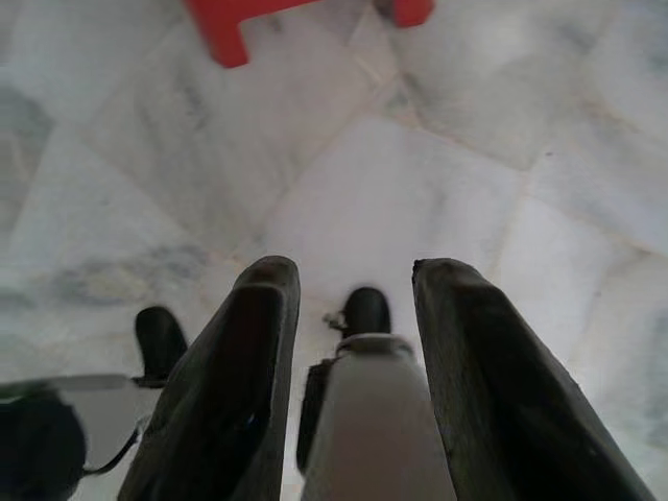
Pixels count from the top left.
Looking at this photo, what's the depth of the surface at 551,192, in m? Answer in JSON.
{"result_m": 0.622}
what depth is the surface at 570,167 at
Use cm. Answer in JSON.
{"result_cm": 62.0}
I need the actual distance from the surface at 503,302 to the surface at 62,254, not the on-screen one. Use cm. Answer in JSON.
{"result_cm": 76.0}
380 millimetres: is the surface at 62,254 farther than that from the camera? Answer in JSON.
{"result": true}
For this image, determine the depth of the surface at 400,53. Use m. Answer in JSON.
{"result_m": 0.631}
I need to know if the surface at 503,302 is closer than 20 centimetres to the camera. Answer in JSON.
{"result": true}
